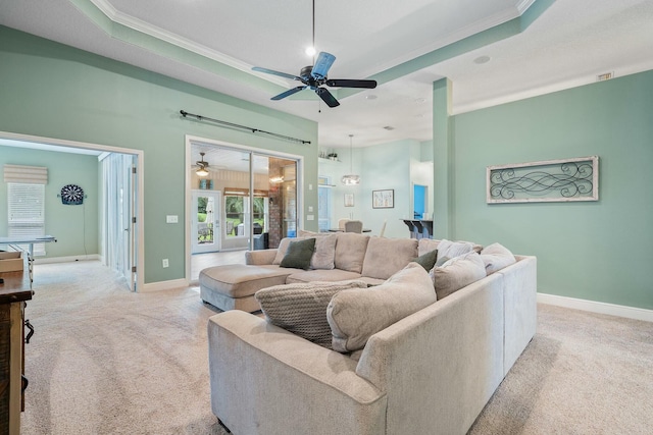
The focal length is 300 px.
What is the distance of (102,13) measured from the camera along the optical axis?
3348 millimetres

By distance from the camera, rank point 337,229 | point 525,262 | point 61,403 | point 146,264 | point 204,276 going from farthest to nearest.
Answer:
point 337,229, point 146,264, point 204,276, point 525,262, point 61,403

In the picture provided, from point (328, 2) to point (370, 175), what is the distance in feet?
20.2

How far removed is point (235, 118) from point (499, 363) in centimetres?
503

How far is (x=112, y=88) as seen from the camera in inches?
157

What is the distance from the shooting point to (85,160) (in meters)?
7.54

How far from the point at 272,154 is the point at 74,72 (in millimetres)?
2996

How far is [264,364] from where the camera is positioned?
1.16 meters

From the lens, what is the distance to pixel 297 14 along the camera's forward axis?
3439mm

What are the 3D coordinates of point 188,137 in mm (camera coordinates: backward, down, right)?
(-4703, -1252, -2147)

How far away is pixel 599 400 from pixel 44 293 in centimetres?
606

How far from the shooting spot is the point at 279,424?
1112 mm

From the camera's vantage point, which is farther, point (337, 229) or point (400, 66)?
point (337, 229)

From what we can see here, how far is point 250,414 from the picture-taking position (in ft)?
4.14

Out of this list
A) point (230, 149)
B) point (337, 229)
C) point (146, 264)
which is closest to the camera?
point (146, 264)

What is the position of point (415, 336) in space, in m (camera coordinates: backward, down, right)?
(-1.05, 0.41, 0.31)

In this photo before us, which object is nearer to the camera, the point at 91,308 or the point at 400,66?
the point at 91,308

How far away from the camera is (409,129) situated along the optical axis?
24.1 feet

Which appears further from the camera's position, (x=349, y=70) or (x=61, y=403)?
(x=349, y=70)

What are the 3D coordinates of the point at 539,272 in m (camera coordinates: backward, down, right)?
(-4.03, 0.73, 2.83)

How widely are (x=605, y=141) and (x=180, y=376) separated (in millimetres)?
4951

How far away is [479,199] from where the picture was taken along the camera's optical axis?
451 cm

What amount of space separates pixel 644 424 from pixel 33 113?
231 inches
